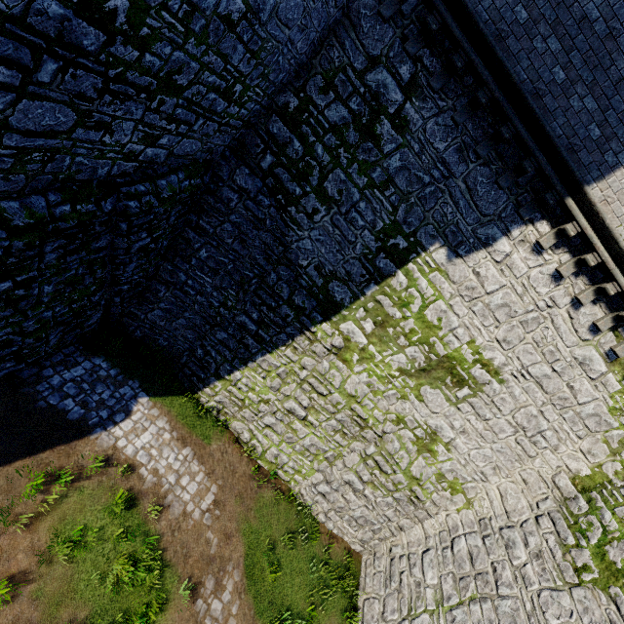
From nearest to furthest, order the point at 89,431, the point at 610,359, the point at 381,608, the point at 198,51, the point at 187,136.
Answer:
1. the point at 198,51
2. the point at 187,136
3. the point at 89,431
4. the point at 610,359
5. the point at 381,608

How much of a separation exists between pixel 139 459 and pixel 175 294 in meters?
5.07

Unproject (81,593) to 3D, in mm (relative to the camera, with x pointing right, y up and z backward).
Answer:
(-5104, -6226, -6906)

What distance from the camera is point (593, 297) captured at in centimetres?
863

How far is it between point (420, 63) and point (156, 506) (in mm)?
13428

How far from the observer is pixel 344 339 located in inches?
429

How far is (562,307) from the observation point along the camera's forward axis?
9.02 metres

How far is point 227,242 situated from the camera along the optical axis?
1003 cm

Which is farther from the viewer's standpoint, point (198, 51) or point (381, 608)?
point (381, 608)

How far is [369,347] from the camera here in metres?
10.8

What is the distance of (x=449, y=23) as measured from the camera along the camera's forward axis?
7.01 m

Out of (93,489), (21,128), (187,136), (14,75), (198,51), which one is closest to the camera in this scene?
(14,75)

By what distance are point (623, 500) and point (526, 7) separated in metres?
13.1

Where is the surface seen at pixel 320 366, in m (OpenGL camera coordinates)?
(0.30, -1.93, -11.11)

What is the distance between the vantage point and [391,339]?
10523mm

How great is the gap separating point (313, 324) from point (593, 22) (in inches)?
379

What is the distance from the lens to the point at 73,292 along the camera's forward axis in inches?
301

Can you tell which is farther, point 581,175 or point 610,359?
point 610,359

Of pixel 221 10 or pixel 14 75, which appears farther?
pixel 221 10

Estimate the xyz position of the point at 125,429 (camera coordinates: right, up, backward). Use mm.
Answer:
(-5475, -3445, -9148)

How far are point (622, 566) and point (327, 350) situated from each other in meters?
9.65

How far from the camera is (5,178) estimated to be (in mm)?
4758

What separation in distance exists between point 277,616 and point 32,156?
12.9m
